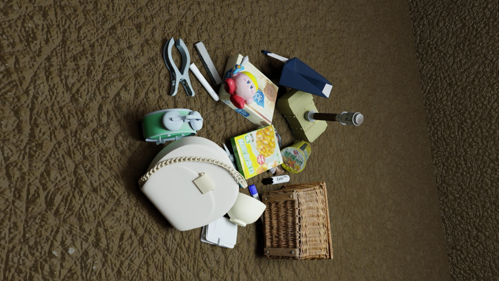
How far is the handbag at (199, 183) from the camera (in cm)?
86.7
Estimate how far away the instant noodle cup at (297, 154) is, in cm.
127.7
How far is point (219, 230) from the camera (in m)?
0.980
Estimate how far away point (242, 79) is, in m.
1.010
